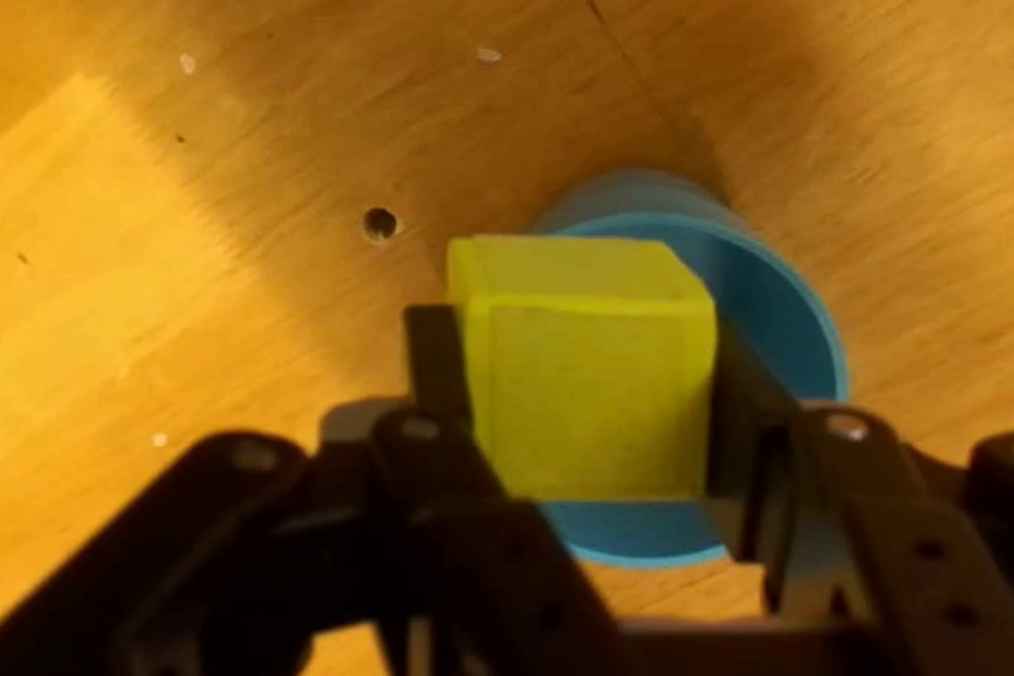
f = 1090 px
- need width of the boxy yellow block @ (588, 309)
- I'd estimate 3.4 cm.
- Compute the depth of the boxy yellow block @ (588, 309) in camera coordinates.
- Somewhere near 14.9 cm.
